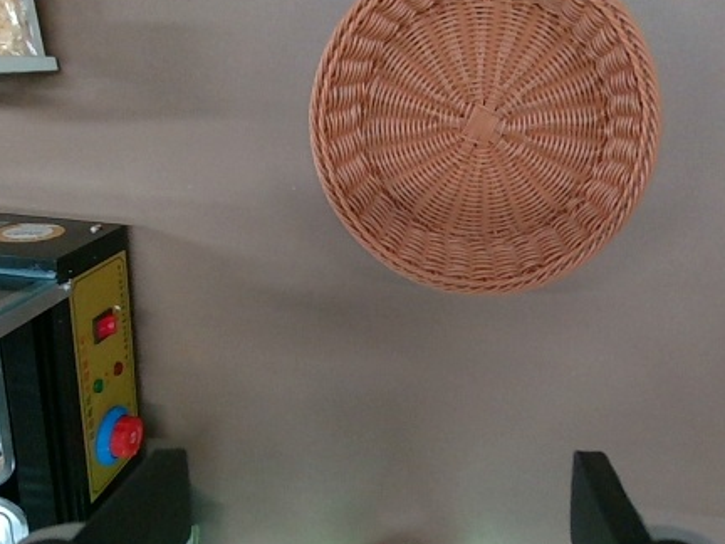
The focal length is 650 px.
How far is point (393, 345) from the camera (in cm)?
67.4
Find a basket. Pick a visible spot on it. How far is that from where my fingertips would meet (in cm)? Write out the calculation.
Where the fingertips would meet: at (385, 460), depth: about 16.3 cm
Basket: at (396, 202), depth: about 61.3 cm
Ahead = object depth - fingertip depth = 61.3 - 16.3 = 45.0 cm
Right of the fingertips: about -2.3 cm
Down from the fingertips: about -9.9 cm
Distance = sqrt(ahead^2 + right^2 + down^2) = sqrt(45.0^2 + (-2.3)^2 + (-9.9)^2) = 46.1 cm
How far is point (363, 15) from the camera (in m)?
0.531
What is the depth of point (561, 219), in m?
0.598
